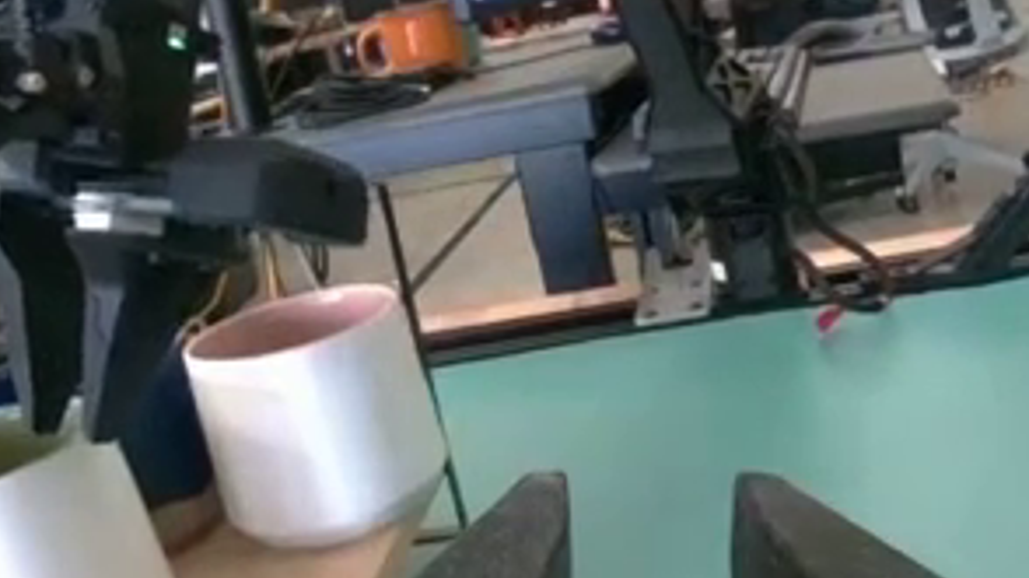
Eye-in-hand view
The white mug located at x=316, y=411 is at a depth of 45.5 centimetres.
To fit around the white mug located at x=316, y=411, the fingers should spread 9.1 centimetres.
